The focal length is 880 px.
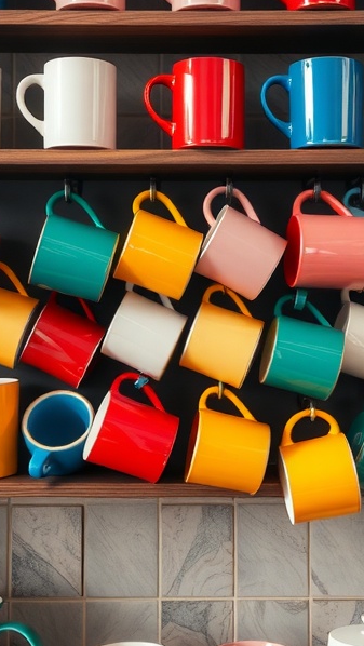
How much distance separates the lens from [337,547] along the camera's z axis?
1361mm

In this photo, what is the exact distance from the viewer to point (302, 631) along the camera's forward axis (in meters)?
1.36

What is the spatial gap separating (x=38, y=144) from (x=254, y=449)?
1.90 ft

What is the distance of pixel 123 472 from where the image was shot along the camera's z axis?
120 centimetres

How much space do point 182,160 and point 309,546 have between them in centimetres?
63

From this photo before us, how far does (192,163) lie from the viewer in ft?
3.73

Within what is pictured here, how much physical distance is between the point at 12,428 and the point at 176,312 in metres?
0.28

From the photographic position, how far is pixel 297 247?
1.18 metres

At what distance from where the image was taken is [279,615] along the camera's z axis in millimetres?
1358

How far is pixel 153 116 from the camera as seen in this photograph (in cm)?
118

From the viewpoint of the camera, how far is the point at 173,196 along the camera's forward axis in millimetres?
1336

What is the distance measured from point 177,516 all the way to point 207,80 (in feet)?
2.17

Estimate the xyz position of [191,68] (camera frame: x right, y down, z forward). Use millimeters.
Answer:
(13, -337, 1152)

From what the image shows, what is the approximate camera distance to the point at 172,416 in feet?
3.98

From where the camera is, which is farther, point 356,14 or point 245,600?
point 245,600

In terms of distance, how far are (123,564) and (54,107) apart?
694 millimetres

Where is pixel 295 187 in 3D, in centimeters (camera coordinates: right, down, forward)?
(17, -21, 133)

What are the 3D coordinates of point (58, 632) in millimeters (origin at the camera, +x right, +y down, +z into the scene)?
(-188, 473, 1369)

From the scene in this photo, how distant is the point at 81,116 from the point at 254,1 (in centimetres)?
38
